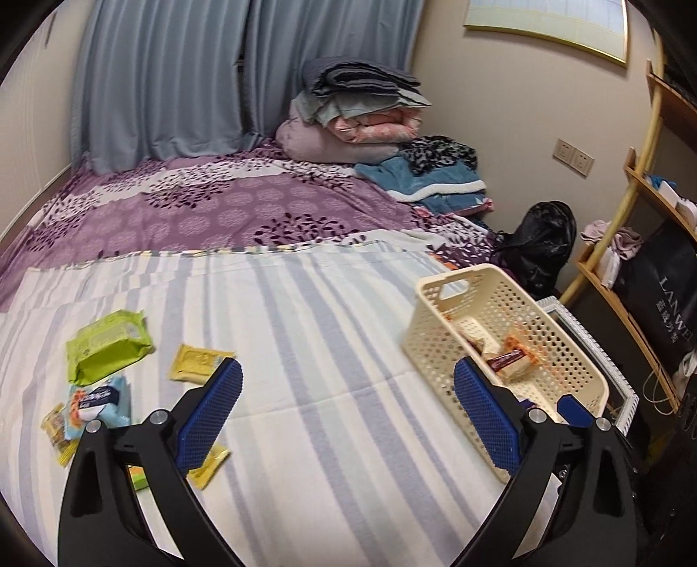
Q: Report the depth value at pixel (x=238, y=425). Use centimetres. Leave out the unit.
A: 24
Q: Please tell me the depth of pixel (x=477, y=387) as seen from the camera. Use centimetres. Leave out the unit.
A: 9
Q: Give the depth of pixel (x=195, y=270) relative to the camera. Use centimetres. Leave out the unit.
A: 51
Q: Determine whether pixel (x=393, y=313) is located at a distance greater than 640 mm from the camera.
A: no
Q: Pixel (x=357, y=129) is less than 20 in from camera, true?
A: no
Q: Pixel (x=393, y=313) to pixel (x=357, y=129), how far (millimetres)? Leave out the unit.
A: 979
